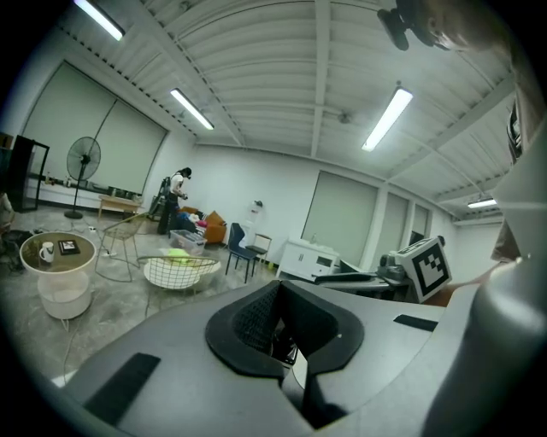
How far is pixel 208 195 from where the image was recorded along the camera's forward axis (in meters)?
3.363

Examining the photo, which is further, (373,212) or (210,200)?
(210,200)

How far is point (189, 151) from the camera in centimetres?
350.6

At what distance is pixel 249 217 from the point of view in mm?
2852

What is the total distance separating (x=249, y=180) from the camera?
3.192 meters

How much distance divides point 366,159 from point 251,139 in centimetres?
283.9

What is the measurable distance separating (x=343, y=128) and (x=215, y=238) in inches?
132.99

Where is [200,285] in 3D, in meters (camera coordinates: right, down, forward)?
(-0.809, 0.718, 1.168)

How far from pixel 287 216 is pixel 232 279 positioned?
5.857ft

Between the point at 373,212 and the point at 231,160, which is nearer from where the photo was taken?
the point at 373,212

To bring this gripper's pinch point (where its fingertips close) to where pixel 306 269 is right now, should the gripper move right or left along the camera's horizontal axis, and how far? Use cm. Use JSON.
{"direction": "right", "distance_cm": 55.4}

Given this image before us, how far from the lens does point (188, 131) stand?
3162mm

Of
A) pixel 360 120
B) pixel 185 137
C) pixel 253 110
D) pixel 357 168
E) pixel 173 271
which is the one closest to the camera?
pixel 173 271

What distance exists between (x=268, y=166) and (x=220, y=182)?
1.414 m

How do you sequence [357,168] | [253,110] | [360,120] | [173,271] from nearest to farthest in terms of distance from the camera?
1. [173,271]
2. [360,120]
3. [253,110]
4. [357,168]

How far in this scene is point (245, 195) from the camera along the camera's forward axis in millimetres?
3172

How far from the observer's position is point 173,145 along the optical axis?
2.911 m

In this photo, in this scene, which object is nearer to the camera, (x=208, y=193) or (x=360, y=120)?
(x=360, y=120)

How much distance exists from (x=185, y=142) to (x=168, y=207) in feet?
8.138

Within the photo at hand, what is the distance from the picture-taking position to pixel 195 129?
3.041 m

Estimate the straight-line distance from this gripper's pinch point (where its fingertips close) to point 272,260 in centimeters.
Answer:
293.6

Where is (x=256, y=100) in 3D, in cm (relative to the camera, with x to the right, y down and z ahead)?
(-34.0, -203.6, 175.3)

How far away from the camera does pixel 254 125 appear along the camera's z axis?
2463mm

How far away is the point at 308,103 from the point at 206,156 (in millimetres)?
3340

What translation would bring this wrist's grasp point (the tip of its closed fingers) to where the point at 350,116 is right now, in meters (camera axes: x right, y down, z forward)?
(0.952, -1.375, 1.169)

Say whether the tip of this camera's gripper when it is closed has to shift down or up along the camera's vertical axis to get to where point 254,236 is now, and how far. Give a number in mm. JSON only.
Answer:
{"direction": "down", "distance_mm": 368}

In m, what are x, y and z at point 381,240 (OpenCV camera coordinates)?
(2.474, 0.523, 2.539)
